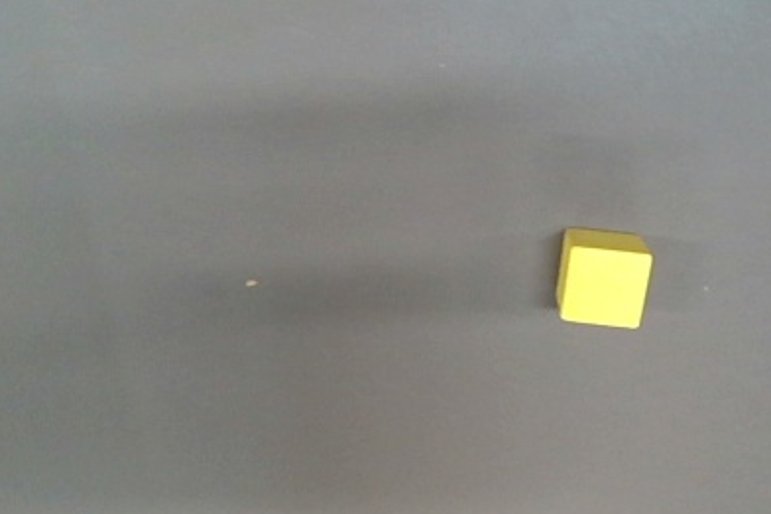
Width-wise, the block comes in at 5.9 centimeters.
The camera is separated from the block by 47.7 centimeters.
